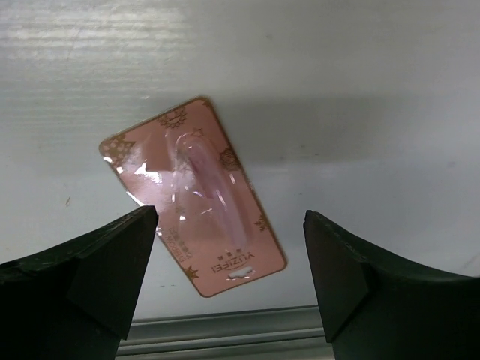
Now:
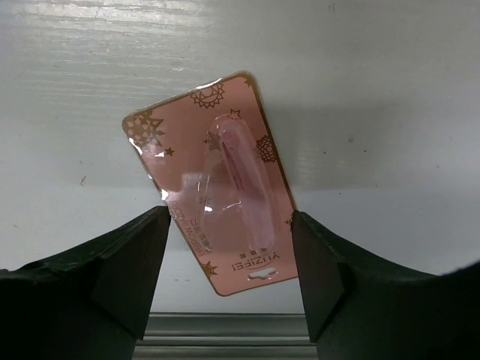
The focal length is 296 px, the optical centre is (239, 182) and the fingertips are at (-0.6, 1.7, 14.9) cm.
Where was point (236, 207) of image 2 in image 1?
[208, 214]
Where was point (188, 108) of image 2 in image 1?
[156, 130]
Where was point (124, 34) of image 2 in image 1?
[93, 71]
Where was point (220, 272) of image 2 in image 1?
[202, 275]
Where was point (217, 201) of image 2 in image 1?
[190, 210]
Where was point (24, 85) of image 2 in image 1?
[8, 121]
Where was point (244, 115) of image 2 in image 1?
[205, 132]
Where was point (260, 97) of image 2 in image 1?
[218, 115]
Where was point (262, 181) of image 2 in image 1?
[229, 189]
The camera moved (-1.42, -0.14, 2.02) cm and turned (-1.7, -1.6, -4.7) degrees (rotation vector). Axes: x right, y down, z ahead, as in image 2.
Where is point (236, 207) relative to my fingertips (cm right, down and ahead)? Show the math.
Same point in image 1: (208, 214)
Lens distortion: small
Without the rotation = (208, 214) rotated by (1.7, 1.6, 4.7) degrees = (214, 203)
Parallax in x = 214 − 236 = -22 px
Pixels from centre = 214 − 239 = -25 px
Depth = (focal length × move right − pixels from centre × move ahead) ÷ parallax = (296 × (-1.42) − (-25) × 2.02) ÷ (-22) = (-420.32 − (-50.5)) ÷ (-22) = -369.82 ÷ (-22) = 16.8 cm
Right of the camera = (x − centre x) × depth ÷ focal length = (236 − 239) × 16.8 ÷ 296 = -0.2 cm
Down from the camera = (y − centre y) × depth ÷ focal length = (207 − 182) × 16.8 ÷ 296 = 1.4 cm
Offset = (right, down, depth) − fingertips = (-0.2, 1.4, 16.8) − (-0.6, 1.7, 14.9) = (0.4, -0.3, 1.9) cm
Would the fingertips close on that exact spot? maybe
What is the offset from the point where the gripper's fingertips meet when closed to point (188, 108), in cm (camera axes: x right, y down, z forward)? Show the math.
Same point in image 1: (156, 130)
Lens distortion: small
Without the rotation = (156, 130) rotated by (1.7, 1.6, 4.7) degrees = (169, 115)
Parallax in x = 169 − 188 = -19 px
Pixels from centre = 169 − 239 = -70 px
Depth = (focal length × move right − pixels from centre × move ahead) ÷ parallax = (296 × (-1.42) − (-70) × 2.02) ÷ (-19) = (-420.32 − (-141.4)) ÷ (-19) = -278.92 ÷ (-19) = 14.7 cm
Right of the camera = (x − centre x) × depth ÷ focal length = (188 − 239) × 14.7 ÷ 296 = -2.5 cm
Down from the camera = (y − centre y) × depth ÷ focal length = (108 − 182) × 14.7 ÷ 296 = -3.7 cm
Offset = (right, down, depth) − fingertips = (-2.5, -3.7, 14.7) − (-0.6, 1.7, 14.9) = (-1.9, -5.4, -0.2) cm
Would the fingertips close on that exact spot? no
